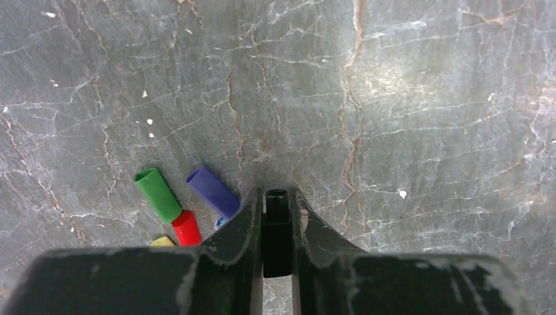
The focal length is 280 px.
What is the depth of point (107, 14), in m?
0.11
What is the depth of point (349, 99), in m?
0.12
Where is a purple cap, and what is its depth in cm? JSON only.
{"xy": [201, 180], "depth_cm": 14.3}
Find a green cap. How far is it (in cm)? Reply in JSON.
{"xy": [149, 182], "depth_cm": 14.4}
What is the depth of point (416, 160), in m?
0.14
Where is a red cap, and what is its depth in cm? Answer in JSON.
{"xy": [184, 224], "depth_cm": 15.9}
